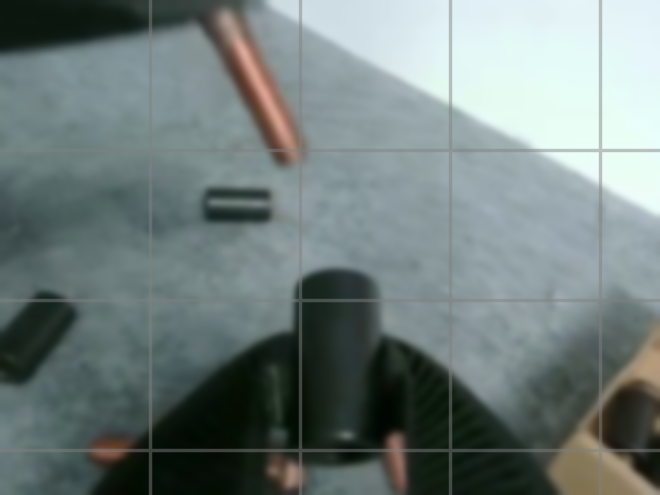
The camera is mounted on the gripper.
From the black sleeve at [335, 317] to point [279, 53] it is 426 mm.
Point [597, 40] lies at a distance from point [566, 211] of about 126 mm.
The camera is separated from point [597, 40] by 413 mm.
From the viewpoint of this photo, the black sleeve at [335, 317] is 128 mm away.
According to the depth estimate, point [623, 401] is 259 mm from the camera.
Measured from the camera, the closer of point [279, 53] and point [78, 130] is point [78, 130].
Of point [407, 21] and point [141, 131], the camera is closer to point [141, 131].
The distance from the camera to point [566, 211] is 408 mm.
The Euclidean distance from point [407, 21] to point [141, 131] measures 253 mm.
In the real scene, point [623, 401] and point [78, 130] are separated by 327 mm, point to point.
